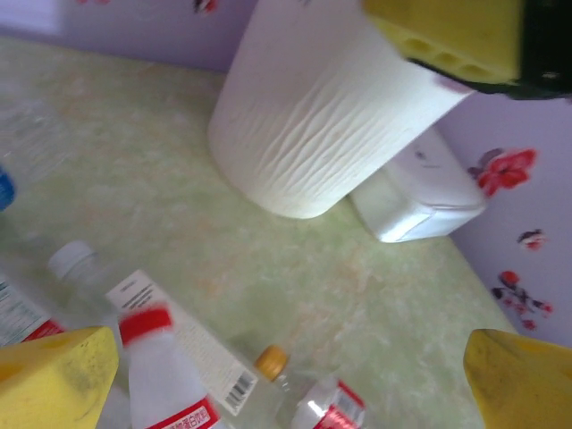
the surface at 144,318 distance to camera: 214 mm
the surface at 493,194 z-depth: 678 mm
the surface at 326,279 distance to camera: 448 mm
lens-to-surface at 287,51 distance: 326 mm
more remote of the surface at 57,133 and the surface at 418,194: the surface at 418,194
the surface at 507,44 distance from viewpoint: 122 mm
